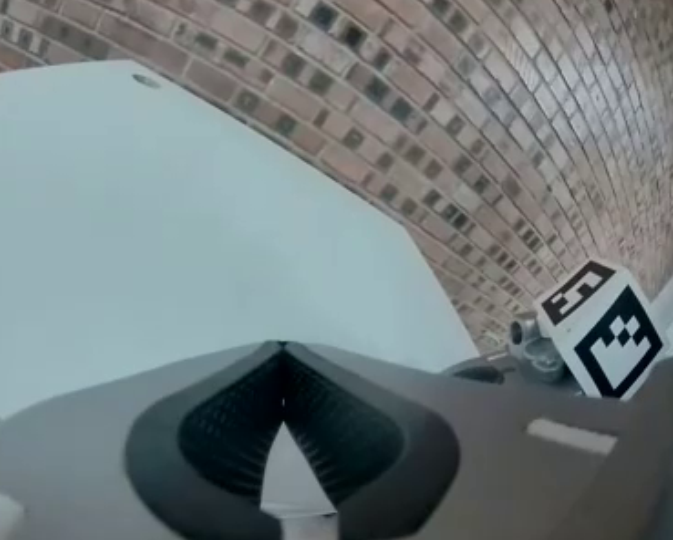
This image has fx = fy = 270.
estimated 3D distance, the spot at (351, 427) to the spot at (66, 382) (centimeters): 12.8
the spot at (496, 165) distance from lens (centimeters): 70.3
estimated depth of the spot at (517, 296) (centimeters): 113.6
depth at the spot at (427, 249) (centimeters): 85.3
